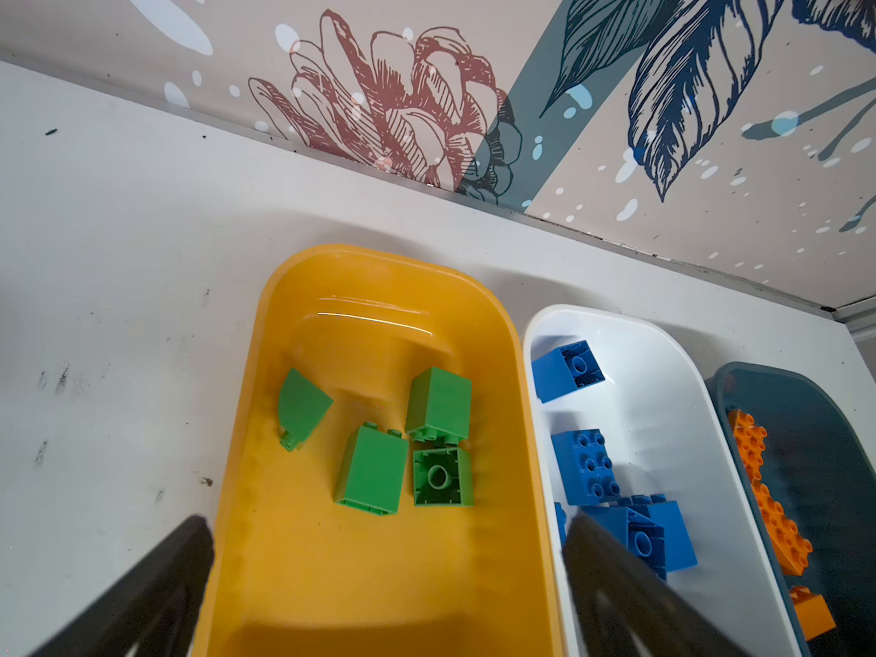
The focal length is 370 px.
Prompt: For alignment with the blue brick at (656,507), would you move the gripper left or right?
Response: right

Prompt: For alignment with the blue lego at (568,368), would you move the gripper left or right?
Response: right

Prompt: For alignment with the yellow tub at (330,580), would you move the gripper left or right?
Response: left

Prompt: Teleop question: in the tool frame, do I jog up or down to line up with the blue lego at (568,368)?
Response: down

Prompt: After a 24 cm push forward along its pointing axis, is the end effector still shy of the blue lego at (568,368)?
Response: no

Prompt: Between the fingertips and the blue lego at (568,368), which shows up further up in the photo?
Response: the blue lego at (568,368)

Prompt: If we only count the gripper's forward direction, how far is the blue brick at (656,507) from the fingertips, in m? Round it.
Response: 0.11 m

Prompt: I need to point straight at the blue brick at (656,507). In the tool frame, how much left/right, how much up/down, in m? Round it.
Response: 0.19 m to the right; 0.14 m down

